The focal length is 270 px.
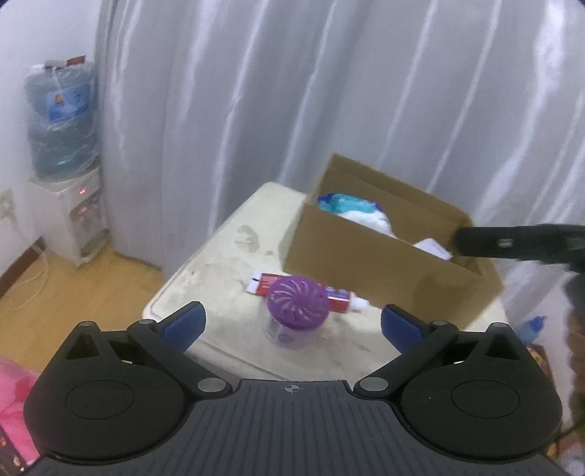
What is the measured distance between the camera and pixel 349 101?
498 mm

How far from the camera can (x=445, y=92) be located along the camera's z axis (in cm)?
40.6

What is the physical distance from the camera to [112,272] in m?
0.848

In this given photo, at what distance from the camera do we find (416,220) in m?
0.447

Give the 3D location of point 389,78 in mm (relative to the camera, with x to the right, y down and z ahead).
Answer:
(185, -346, 442)

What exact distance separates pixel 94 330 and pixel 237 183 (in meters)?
0.551

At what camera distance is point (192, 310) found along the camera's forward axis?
112mm

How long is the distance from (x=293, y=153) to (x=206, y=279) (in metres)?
0.353

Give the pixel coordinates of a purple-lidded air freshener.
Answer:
(297, 304)

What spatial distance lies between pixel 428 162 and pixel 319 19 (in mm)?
357

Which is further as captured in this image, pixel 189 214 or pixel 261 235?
pixel 189 214

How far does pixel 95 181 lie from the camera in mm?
682

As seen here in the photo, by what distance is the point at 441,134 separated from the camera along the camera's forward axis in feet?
1.489

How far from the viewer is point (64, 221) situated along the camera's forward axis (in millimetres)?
639

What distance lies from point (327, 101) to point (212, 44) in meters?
0.268

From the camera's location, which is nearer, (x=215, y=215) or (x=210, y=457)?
(x=210, y=457)

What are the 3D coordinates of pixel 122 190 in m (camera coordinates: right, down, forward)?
(-0.551, -0.190, 0.710)

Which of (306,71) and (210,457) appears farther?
(306,71)
